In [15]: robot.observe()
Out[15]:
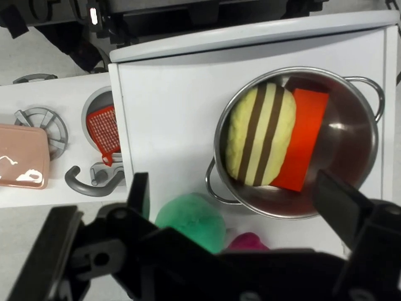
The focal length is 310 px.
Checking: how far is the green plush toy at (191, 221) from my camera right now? About 268 mm
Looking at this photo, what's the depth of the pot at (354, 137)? About 269 mm
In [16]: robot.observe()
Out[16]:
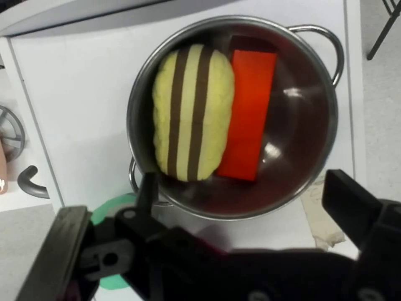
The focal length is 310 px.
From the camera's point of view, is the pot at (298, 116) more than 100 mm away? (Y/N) Y
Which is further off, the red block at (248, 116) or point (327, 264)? The red block at (248, 116)
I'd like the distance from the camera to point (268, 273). About 82 mm
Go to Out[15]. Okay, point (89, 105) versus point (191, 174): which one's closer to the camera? Point (191, 174)
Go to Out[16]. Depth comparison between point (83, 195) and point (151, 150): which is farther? Point (83, 195)
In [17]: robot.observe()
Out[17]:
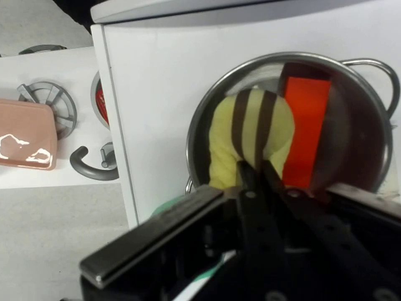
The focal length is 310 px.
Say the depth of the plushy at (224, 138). About 173 mm
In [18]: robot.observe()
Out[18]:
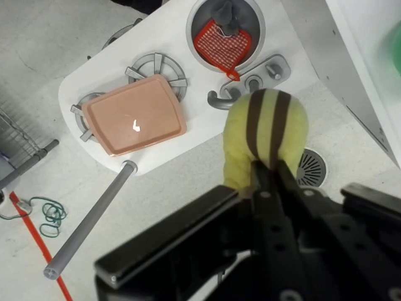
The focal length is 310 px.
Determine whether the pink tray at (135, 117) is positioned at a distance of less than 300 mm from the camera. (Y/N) N
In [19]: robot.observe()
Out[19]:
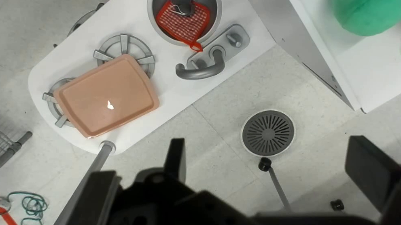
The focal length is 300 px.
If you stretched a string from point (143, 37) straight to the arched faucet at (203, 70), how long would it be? About 221 mm
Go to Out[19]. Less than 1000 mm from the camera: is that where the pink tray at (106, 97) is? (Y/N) Y
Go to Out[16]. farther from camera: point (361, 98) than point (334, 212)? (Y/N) Y
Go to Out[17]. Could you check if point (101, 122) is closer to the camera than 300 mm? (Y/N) N
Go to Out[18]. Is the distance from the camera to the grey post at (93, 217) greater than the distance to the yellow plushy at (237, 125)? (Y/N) Y
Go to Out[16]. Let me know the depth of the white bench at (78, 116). About 242 mm
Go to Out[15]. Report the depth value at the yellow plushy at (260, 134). About 252 mm
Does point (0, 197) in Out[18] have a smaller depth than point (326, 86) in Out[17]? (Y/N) N
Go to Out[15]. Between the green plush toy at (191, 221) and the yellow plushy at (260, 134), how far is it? About 96 mm
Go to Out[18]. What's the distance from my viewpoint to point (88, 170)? About 1423 mm
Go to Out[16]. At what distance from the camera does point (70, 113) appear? About 240 mm
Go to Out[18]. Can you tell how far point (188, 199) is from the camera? About 1412 mm
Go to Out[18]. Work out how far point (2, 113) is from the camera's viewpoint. About 1292 mm
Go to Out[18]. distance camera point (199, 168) About 1326 mm
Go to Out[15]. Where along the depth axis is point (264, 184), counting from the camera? About 265 mm
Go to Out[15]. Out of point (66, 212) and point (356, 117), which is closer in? Point (66, 212)
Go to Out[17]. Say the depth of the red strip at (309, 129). About 195 mm
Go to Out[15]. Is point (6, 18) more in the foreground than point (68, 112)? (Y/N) Y
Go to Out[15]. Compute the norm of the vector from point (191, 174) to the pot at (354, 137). About 152 mm
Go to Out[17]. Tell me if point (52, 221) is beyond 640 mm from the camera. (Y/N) Y
